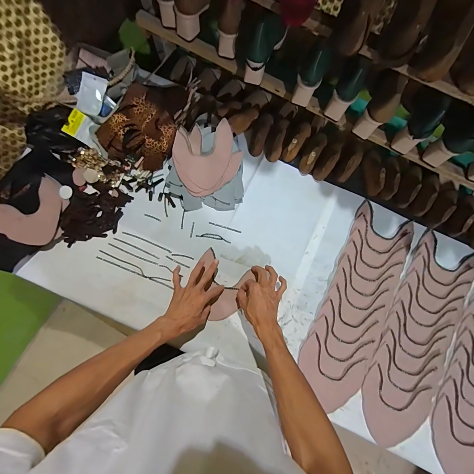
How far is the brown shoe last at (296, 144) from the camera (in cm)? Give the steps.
Edge pixels: (307, 122), (282, 160)
Actual span ~ 13.2 cm
Span in the image = sqrt((307 - 282)**2 + (160 - 122)**2) = 45 px
Focal length ~ 250 px
Distance from the camera = focal length * actual span / span in the image = 250 * 13.2 / 45 = 73.3 cm
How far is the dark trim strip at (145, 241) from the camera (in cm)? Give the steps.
Edge pixels: (122, 231), (171, 251)
Actual span ~ 14.3 cm
Span in the image = sqrt((171 - 122)**2 + (251 - 231)**2) = 53 px
Distance from the camera = focal length * actual span / span in the image = 250 * 14.3 / 53 = 67.5 cm
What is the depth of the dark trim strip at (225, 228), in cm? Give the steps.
Edge pixels: (208, 222), (241, 232)
Actual span ~ 9.5 cm
Span in the image = sqrt((241 - 208)**2 + (232 - 222)**2) = 34 px
Distance from the camera = focal length * actual span / span in the image = 250 * 9.5 / 34 = 69.9 cm
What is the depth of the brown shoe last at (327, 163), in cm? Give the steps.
Edge pixels: (338, 142), (316, 180)
Actual span ~ 12.8 cm
Span in the image = sqrt((338 - 316)**2 + (180 - 142)**2) = 44 px
Distance from the camera = focal length * actual span / span in the image = 250 * 12.8 / 44 = 72.7 cm
